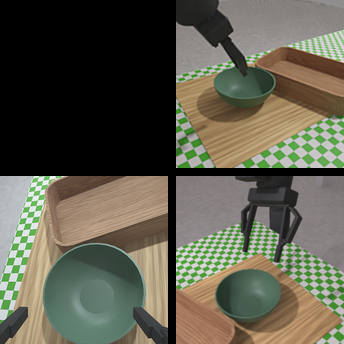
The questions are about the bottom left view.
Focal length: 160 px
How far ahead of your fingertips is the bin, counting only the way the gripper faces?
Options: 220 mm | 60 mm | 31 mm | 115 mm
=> 220 mm
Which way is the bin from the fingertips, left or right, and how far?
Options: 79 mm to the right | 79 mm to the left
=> 79 mm to the right
